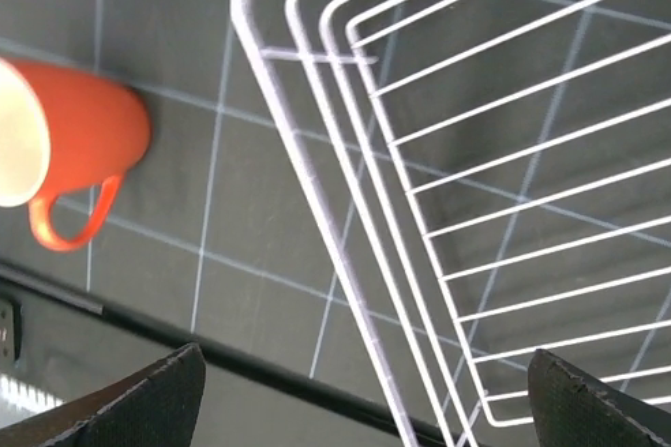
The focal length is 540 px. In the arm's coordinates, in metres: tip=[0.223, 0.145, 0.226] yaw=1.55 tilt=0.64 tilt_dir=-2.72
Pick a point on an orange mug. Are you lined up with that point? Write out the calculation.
Orange mug: at (15, 154)
Where the gripper would land if lowered vertically: (471, 226)
Gap right in the image: about -0.285 m
Gap up in the image: about 0.042 m
Image right, in the arm's axes = (cos(yaw), sin(yaw)) = (cos(1.55), sin(1.55)) = (0.021, 1.000)
Image up, in the arm's axes = (-sin(yaw), cos(yaw)) = (-1.000, 0.021)
Move = gap right * image right + gap up * image up = -0.285 * (0.021, 1.000) + 0.042 * (-1.000, 0.021) = (-0.048, -0.284) m
Target = tip + move = (0.223, 0.145) + (-0.048, -0.284) = (0.175, -0.139) m
Length of the move = sqrt((-0.048)^2 + (-0.284)^2) = 0.288 m
Lined up (within 0.02 m)? 0.288 >= 0.02, so no
